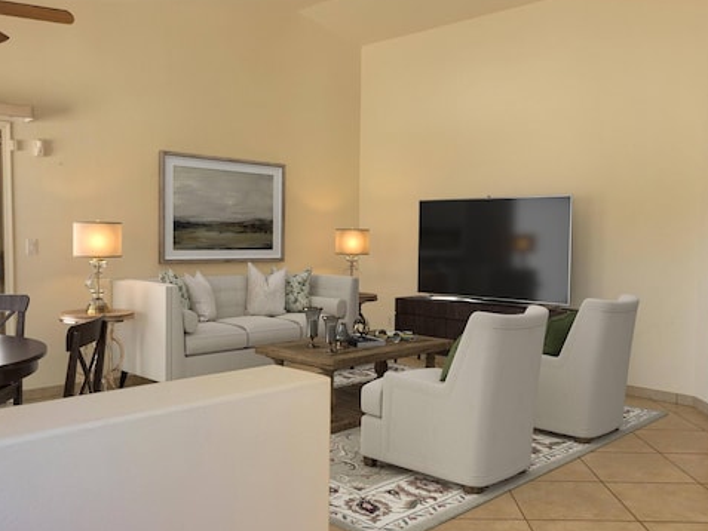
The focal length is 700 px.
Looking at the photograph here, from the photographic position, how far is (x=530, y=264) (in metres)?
6.22

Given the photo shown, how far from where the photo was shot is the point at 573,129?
20.4 ft

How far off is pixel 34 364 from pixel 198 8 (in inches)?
175

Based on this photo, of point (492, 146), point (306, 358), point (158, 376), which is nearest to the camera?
point (306, 358)

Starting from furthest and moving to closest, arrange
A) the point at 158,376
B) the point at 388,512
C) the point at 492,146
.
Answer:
1. the point at 492,146
2. the point at 158,376
3. the point at 388,512

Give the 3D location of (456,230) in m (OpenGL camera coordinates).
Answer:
(1.00, 0.34, -6.79)

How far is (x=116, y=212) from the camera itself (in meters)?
6.03

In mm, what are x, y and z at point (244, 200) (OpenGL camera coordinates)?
(-1092, 643, -6975)

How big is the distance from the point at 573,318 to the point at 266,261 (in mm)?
3570

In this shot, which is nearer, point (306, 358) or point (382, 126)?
point (306, 358)

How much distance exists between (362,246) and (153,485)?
5463 mm

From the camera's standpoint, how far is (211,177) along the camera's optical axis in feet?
22.1

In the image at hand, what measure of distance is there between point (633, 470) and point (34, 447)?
130 inches

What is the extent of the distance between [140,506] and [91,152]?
4472 millimetres

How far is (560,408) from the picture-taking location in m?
4.49

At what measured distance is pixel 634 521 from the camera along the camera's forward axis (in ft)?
10.6

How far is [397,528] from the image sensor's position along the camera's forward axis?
122 inches

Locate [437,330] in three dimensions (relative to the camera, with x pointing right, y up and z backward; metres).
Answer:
(0.81, -0.63, -6.82)

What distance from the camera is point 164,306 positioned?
5406 millimetres

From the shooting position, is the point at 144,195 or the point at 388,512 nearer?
the point at 388,512

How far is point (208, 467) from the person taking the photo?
2.11 metres

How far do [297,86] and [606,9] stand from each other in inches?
122

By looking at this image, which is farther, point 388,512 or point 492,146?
point 492,146
